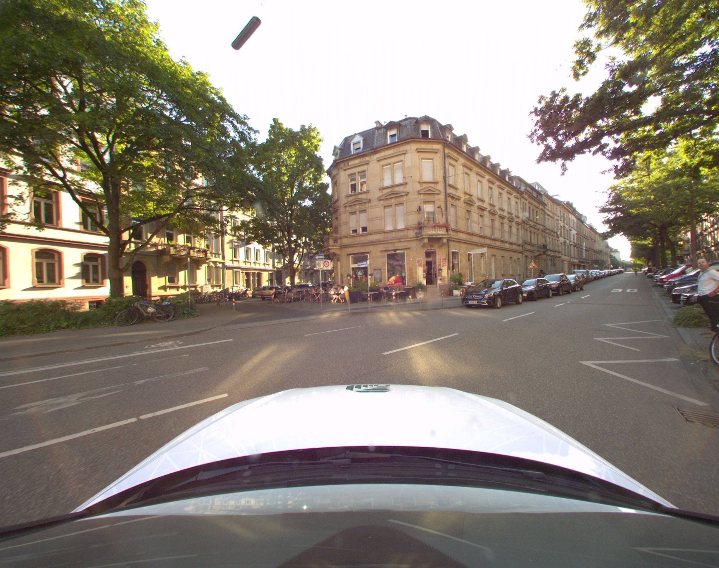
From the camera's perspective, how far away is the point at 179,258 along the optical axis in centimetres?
2672

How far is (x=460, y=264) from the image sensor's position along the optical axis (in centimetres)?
2343

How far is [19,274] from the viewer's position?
1590 centimetres

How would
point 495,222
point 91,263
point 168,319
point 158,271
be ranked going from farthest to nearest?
point 495,222, point 158,271, point 91,263, point 168,319

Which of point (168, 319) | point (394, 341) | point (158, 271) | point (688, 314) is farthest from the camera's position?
point (158, 271)

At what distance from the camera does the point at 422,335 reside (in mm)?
7372

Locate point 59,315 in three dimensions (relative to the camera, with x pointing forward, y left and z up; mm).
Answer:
(10224, 11597, -1228)

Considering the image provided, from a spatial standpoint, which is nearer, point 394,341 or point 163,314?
point 394,341

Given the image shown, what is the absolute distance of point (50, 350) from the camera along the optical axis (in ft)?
24.8

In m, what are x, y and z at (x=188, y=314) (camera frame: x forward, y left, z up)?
(13.13, 8.59, -1.53)

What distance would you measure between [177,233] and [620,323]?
3264 centimetres

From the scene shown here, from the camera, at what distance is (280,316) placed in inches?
531

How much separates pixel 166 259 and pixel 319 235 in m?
18.5

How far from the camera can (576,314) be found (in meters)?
10.3

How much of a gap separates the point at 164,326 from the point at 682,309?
58.1ft

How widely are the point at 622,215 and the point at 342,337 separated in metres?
31.1

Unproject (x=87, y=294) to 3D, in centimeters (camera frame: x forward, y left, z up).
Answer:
(1910, 1967, -87)

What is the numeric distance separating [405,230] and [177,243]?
22.2 metres

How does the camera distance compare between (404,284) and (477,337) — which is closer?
(477,337)

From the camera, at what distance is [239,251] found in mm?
35915

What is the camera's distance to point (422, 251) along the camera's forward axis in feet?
70.4

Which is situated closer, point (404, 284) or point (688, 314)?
point (688, 314)

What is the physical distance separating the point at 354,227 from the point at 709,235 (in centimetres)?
7214
